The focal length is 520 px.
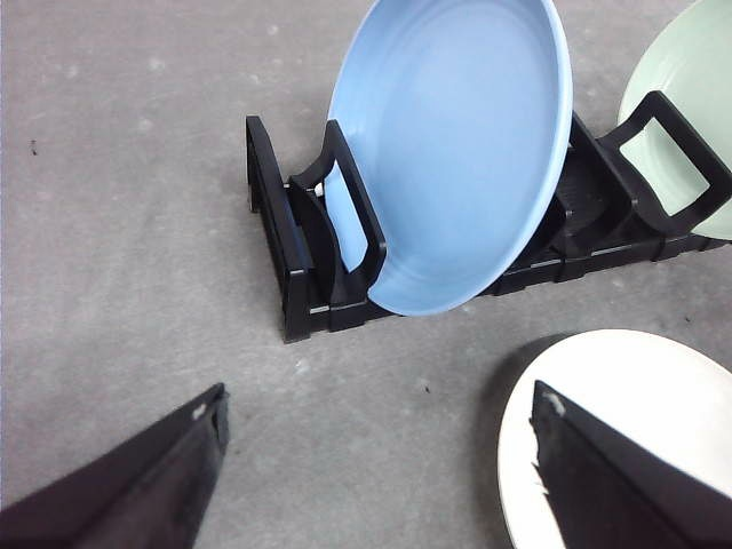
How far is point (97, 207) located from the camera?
14.23 inches

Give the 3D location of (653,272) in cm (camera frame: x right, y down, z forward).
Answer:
(21.9, -0.1, 41.9)

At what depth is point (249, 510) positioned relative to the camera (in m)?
0.276

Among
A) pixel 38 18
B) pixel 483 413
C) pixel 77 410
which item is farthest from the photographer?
pixel 38 18

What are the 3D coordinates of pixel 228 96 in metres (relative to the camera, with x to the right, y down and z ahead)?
(-0.130, -0.151, 0.445)

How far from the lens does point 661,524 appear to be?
75mm

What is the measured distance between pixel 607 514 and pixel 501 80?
23.1 cm

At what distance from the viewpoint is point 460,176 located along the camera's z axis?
0.980 ft

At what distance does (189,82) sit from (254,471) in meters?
0.329

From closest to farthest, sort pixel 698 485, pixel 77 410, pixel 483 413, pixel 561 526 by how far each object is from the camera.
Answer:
pixel 698 485, pixel 561 526, pixel 77 410, pixel 483 413

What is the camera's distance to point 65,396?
290mm

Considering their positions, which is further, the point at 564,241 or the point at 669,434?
the point at 564,241

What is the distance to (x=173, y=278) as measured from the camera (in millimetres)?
342

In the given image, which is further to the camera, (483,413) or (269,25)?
(269,25)

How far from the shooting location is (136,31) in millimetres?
470

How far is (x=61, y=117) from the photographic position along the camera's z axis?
1.313ft

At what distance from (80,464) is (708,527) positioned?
0.961 ft

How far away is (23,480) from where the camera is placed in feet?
0.866

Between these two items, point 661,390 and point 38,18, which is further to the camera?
point 38,18

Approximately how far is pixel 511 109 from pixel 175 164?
0.257 meters

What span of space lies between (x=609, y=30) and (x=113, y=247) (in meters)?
0.585

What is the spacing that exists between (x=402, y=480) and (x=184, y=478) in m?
0.220

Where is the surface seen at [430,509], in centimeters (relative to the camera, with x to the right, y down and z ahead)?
(2.8, 13.2, 29.2)
